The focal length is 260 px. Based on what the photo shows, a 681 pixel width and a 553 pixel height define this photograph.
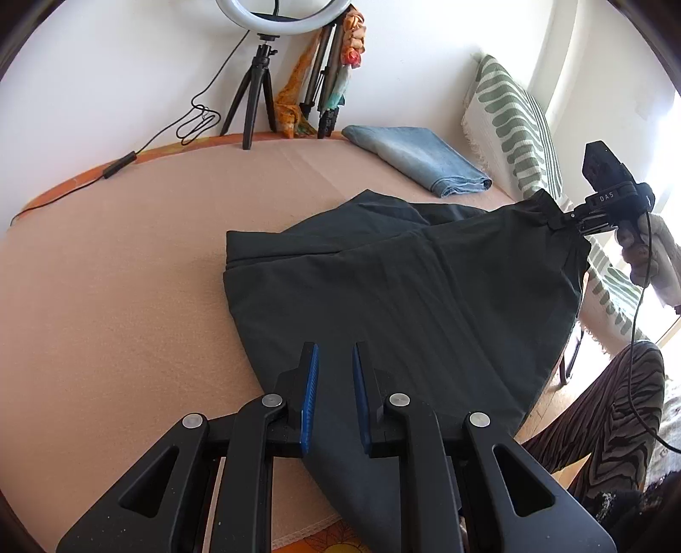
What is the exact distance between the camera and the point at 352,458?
12.3 centimetres

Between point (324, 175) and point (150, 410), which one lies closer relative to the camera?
point (150, 410)

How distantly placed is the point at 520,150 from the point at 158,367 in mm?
933

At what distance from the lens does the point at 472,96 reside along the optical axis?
0.625m

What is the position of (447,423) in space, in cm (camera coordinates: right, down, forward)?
(3.5, 4.4, 6.7)

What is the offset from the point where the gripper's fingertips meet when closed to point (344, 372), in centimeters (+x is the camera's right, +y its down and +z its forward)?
(0.6, 2.3, 3.0)

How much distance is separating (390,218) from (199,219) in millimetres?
214

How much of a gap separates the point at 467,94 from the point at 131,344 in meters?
1.035

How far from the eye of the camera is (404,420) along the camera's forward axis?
6.8cm

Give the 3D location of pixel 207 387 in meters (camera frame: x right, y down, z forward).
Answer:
(-0.084, 0.069, 0.146)

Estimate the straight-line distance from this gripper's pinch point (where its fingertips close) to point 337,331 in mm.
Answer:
48

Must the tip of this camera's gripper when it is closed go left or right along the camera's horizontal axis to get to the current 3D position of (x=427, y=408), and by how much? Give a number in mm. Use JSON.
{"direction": "right", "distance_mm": 28}

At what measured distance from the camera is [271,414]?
6.9 cm

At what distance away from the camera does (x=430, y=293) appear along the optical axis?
0.702ft

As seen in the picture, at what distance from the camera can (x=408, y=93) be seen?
1.865 feet

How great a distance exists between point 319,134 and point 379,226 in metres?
0.337

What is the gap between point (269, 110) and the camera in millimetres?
439

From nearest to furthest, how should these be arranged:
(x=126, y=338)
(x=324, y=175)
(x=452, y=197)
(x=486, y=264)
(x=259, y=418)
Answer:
(x=259, y=418)
(x=126, y=338)
(x=486, y=264)
(x=324, y=175)
(x=452, y=197)

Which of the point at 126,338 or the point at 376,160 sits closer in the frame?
the point at 126,338

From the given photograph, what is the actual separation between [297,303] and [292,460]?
10.7cm

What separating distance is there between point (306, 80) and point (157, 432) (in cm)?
60.4

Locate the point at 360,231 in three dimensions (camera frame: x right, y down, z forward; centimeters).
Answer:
(2.4, -5.1, 25.6)

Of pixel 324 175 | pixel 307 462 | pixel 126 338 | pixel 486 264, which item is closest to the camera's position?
pixel 307 462

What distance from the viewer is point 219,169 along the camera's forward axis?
333mm

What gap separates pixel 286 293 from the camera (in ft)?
0.610

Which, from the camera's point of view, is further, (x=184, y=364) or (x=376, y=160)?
(x=376, y=160)

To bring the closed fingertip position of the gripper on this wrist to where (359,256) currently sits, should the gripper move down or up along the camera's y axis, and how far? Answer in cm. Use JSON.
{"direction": "up", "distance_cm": 5.6}
